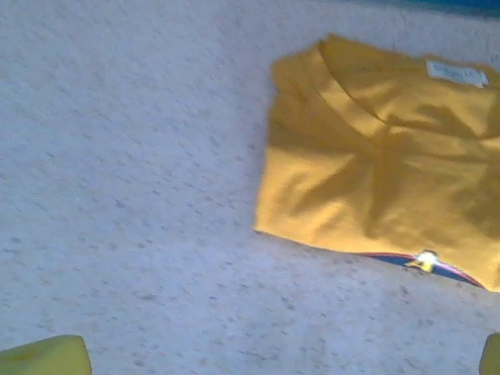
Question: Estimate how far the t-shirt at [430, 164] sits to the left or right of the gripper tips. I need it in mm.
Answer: Right 97mm

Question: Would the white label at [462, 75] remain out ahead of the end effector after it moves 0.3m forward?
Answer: No

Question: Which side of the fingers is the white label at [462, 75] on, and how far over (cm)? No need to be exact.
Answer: Right 13cm

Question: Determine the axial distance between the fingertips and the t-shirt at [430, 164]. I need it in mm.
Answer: Roughly 175mm

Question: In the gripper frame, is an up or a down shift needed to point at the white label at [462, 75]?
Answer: Up

